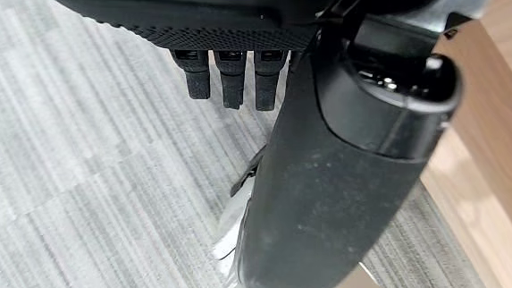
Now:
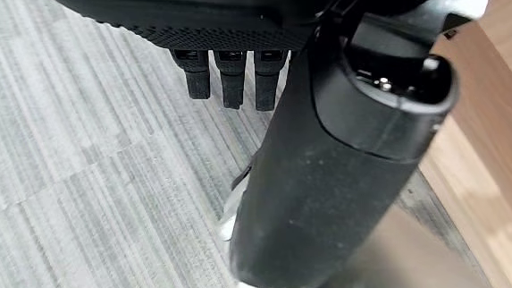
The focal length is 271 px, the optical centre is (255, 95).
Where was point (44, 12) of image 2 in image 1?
[36, 22]
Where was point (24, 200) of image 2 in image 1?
[32, 211]
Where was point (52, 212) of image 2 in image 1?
[59, 221]
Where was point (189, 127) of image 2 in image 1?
[188, 135]
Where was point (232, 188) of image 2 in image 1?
[232, 194]
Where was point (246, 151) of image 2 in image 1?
[243, 157]
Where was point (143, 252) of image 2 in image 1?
[148, 256]
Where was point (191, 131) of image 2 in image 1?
[189, 139]
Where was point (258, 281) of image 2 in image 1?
on the gripper
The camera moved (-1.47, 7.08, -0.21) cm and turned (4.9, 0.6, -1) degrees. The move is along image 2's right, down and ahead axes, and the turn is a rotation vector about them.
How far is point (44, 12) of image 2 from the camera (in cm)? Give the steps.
Same point in image 1: (36, 22)
Lens distortion: small
Corrected for the turn = (36, 22) rotated by (-4.9, -0.6, 1) degrees = (37, 42)
Parallax in y = 42 - 12 = 30 px
Pixels from centre = 42 - 95 = -53 px
Depth = (focal length × move down - pixels from centre × move ahead) / parallax = (271 × 7.08 - (-53) × (-0.21)) / 30 = (1918.68 - 11.13) / 30 = 1907.55 / 30 = 63.6 cm
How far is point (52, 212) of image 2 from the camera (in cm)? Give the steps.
Same point in image 1: (59, 221)
Lens distortion: small
Corrected for the turn = (59, 221) rotated by (-4.9, -0.6, 1) degrees = (43, 248)
Parallax in y = 248 - 212 = 36 px
Pixels from centre = 248 - 95 = 153 px
Depth = (focal length × move down - pixels from centre × move ahead) / parallax = (271 × 7.08 - 153 × (-0.21)) / 36 = (1918.68 - (-32.13)) / 36 = 1950.81 / 36 = 54.2 cm
